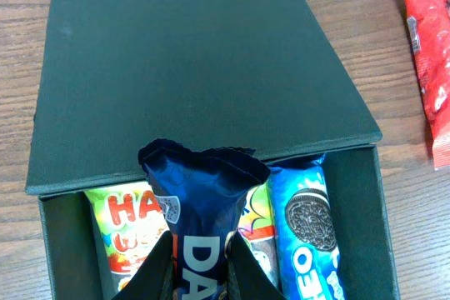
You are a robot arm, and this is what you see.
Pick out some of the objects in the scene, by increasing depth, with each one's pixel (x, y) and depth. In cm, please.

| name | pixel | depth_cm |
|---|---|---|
| blue candy packet | [201, 196] | 7.6 |
| dark green box | [118, 77] | 17.6 |
| blue candy packet | [307, 251] | 18.6 |
| green candy packet | [129, 217] | 19.3 |
| green candy packet | [256, 226] | 21.4 |

